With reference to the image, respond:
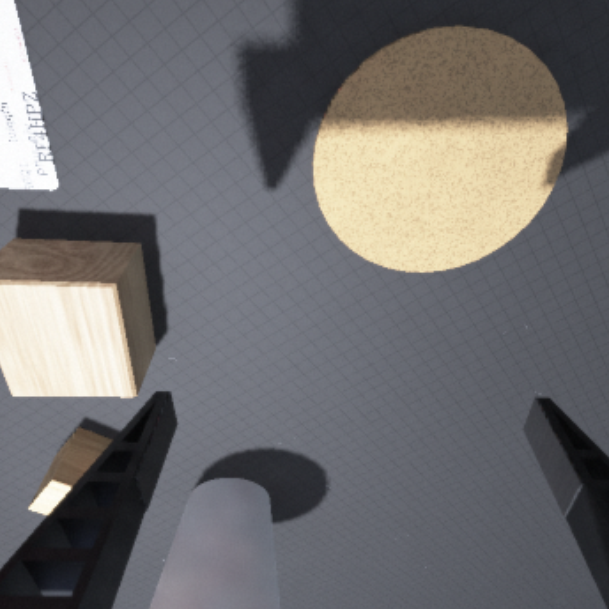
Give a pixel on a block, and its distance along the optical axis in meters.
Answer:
(68,316), 0.171 meters

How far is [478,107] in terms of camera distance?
149 mm

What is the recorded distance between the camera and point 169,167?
0.545 ft

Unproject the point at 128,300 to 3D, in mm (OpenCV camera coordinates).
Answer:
(-72, -4, 179)

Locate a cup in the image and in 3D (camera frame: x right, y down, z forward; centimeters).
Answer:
(216, 595), at (-4.3, 14.3, 24.4)

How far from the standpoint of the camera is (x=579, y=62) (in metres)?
0.142

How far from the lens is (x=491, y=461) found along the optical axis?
0.301 meters

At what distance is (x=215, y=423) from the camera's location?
0.267 meters

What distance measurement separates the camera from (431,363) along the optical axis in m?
0.242

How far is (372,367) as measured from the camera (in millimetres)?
242

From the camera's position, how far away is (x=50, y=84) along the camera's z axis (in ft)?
0.476

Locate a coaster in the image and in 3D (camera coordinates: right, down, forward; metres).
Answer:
(439,149), at (0.055, -0.063, 0.159)

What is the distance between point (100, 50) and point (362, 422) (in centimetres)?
23.4

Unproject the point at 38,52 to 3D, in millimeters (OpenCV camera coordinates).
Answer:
(-94, -89, 138)
